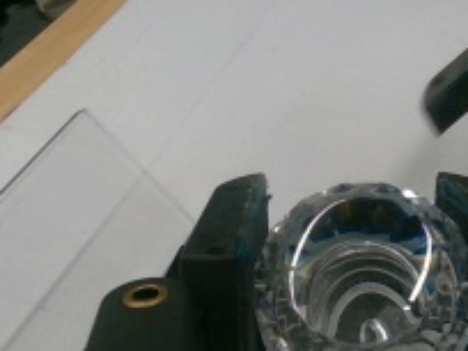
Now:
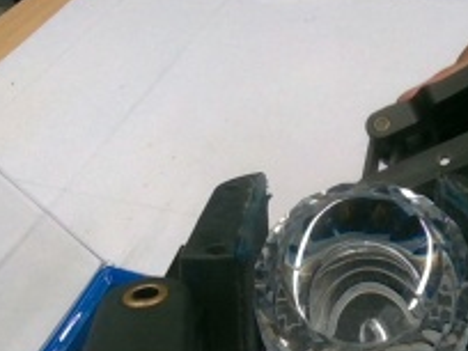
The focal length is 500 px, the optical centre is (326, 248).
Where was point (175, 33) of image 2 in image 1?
[250, 8]
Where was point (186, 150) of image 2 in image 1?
[265, 121]
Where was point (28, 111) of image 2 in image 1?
[118, 85]
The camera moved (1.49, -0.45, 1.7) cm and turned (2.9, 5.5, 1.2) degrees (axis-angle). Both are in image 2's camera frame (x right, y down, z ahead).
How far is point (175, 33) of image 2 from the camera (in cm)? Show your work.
Match in image 1: (250, 8)
Lens distortion: small
With the camera's turn undone = (250, 8) rotated by (-2.9, -5.5, -1.2) degrees = (198, 36)
Disparity in x = 198 - 175 = 23 px
Pixels from centre = 198 - 326 = -128 px
Depth = (focal length · move right - pixels from centre · move ahead) / disparity = (500 · 1.49 - (-128) · 1.7) / 23 = (745 - (-217.6)) / 23 = 962.6 / 23 = 41.9 cm
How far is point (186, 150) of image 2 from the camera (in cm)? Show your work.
Match in image 1: (265, 121)
Lens distortion: small
With the camera's turn undone = (265, 121) rotated by (-2.9, -5.5, -1.2) degrees = (214, 148)
Disparity in x = 214 - 186 = 28 px
Pixels from centre = 214 - 326 = -112 px
Depth = (focal length · move right - pixels from centre · move ahead) / disparity = (500 · 1.49 - (-112) · 1.7) / 28 = (745 - (-190.4)) / 28 = 935.4 / 28 = 33.4 cm
